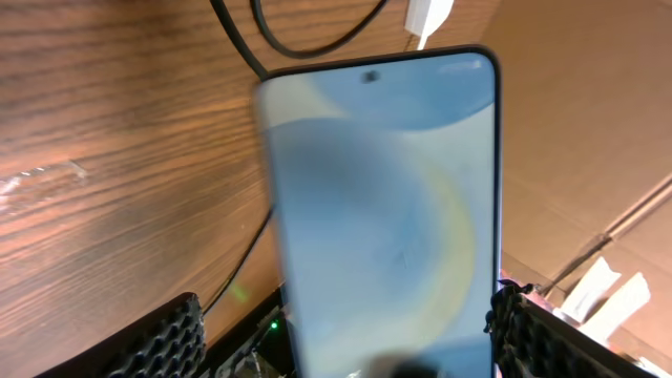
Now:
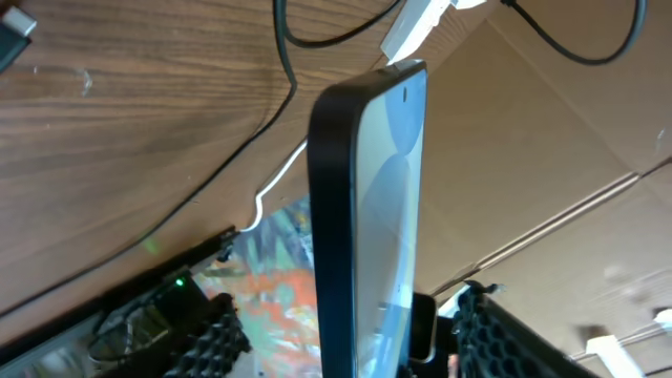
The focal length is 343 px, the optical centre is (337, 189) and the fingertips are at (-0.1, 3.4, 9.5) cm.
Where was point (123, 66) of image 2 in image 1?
[110, 145]
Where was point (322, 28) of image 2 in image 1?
[324, 31]
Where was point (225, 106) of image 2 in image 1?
[247, 146]
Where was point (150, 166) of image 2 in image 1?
[194, 228]
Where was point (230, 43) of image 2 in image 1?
[220, 82]
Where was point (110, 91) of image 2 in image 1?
[110, 173]
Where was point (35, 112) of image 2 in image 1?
[42, 217]
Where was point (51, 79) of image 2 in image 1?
[40, 181]
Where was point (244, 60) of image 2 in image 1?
[245, 94]
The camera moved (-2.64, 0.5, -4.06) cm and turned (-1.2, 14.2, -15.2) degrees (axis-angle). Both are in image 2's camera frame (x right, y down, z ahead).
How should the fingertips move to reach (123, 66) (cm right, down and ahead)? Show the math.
In image 1: (110, 145)
Lens distortion: small
With the camera's turn undone = (110, 145) rotated by (1.2, -14.2, 15.2) degrees = (-13, 42)
Shift in x = -13 - 123 = -136 px
Pixels from centre = -13 - 337 = -350 px
Depth = (focal length * move right - pixels from centre * move ahead) / shift = (343 * (-2.64) - (-350) * (-4.06)) / (-136) = (-905.52 - 1421) / (-136) = -2326.52 / (-136) = 17.1 cm
Right of the camera = (x - centre x) * depth / focal length = (123 - 337) * 17.1 / 343 = -10.7 cm
Down from the camera = (y - centre y) * depth / focal length = (66 - 189) * 17.1 / 343 = -6.1 cm
Offset = (right, down, depth) - fingertips = (-10.7, -6.1, 17.1) - (-0.1, 3.4, 9.5) = (-10.6, -9.5, 7.6) cm
Between the fingers? no
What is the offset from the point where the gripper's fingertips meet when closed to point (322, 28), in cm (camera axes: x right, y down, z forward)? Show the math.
In image 1: (324, 31)
Lens distortion: small
With the camera's turn undone = (324, 31) rotated by (1.2, -14.2, 15.2) degrees = (282, 9)
Shift in x = 282 - 322 = -40 px
Pixels from centre = 282 - 337 = -55 px
Depth = (focal length * move right - pixels from centre * move ahead) / shift = (343 * (-2.64) - (-55) * (-4.06)) / (-40) = (-905.52 - 223.3) / (-40) = -1128.82 / (-40) = 28.2 cm
Right of the camera = (x - centre x) * depth / focal length = (322 - 337) * 28.2 / 343 = -1.2 cm
Down from the camera = (y - centre y) * depth / focal length = (28 - 189) * 28.2 / 343 = -13.2 cm
Offset = (right, down, depth) - fingertips = (-1.2, -13.2, 28.2) - (-0.1, 3.4, 9.5) = (-1.1, -16.6, 18.7) cm
Between the fingers? no
